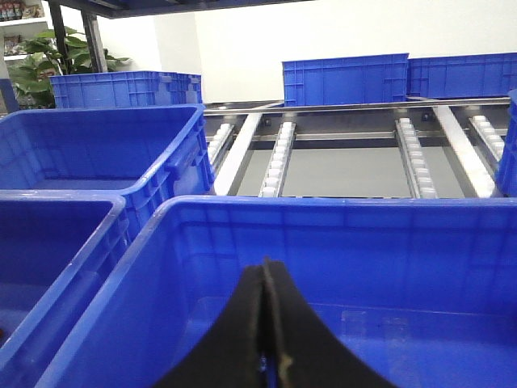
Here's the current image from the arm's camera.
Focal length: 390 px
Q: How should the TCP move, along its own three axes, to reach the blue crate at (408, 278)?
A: 0.173 meters right; 0.191 meters down; 0.291 meters forward
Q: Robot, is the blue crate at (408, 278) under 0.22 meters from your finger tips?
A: no
